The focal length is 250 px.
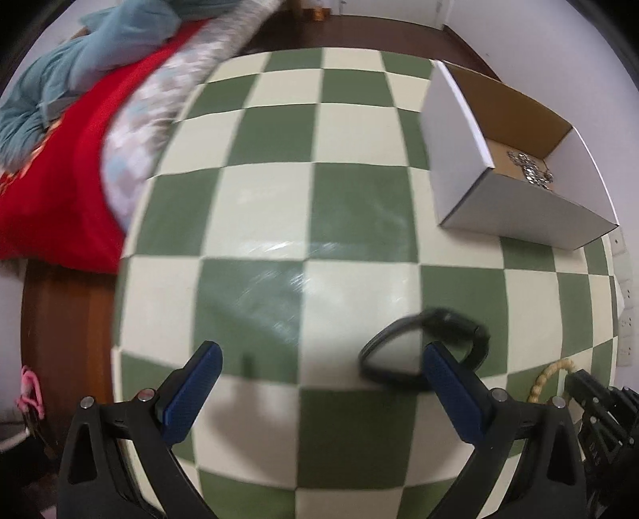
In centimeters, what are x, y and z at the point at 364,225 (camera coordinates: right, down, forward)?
(2.9, -3.0, 16.1)

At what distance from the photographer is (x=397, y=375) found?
13.3 centimetres

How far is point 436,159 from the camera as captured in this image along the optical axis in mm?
159

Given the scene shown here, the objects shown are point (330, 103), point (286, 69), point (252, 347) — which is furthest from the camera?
point (286, 69)

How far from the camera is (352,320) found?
146mm

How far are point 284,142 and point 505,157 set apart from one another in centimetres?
21.8

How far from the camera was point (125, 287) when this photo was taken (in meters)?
0.155

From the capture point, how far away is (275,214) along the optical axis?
0.544 ft

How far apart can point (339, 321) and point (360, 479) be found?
11.3 cm

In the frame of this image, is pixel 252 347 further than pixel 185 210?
No

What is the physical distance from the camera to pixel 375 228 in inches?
6.33

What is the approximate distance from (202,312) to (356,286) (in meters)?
0.103

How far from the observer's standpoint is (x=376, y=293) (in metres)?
0.150

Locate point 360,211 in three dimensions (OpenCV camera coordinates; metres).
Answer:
(0.027, -0.041, 0.164)

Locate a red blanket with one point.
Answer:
(60, 192)

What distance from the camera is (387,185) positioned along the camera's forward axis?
0.169 m

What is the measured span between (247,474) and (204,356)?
0.352 ft

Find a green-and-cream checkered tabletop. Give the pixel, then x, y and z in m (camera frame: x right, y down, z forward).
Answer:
(280, 208), at (-0.029, -0.044, 0.167)

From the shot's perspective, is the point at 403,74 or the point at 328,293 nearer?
the point at 328,293
